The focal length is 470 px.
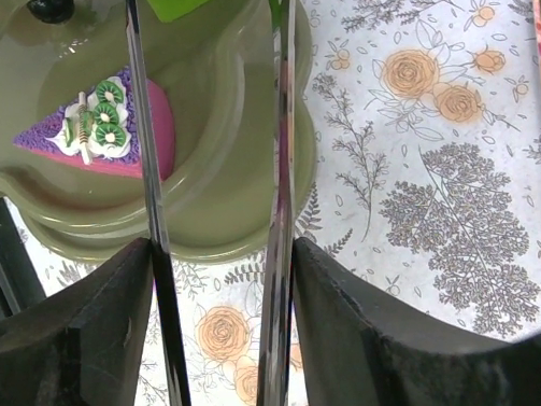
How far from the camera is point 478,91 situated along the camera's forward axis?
0.35 metres

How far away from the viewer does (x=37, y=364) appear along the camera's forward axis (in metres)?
0.06

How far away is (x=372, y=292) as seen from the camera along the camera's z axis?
0.327 ft

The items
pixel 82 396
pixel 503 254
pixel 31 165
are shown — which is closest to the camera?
pixel 82 396

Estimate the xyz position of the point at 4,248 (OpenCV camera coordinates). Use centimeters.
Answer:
(-23.2, 4.0, 38.4)

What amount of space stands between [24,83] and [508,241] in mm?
321

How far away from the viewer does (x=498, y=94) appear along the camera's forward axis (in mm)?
346

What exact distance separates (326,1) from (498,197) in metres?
0.20

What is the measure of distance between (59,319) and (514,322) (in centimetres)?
31.4

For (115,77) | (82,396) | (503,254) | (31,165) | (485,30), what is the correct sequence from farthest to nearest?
(485,30) > (503,254) > (31,165) > (115,77) > (82,396)

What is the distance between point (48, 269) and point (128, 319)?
30.2 cm

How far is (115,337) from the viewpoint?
0.10 m

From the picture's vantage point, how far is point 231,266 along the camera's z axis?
0.35 m

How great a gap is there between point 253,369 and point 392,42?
0.27 meters

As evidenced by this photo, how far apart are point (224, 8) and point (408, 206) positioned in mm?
193

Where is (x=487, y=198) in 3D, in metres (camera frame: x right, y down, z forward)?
(0.148, -0.003, 0.334)

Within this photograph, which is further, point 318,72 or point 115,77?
point 318,72

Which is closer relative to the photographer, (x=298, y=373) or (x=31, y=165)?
(x=31, y=165)

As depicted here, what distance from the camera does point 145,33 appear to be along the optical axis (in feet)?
0.78

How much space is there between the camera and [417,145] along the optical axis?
347 mm

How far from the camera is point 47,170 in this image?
23.0cm

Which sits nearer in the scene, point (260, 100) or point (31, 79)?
point (31, 79)

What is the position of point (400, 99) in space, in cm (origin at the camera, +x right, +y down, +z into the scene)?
(9.5, -7.7, 35.4)
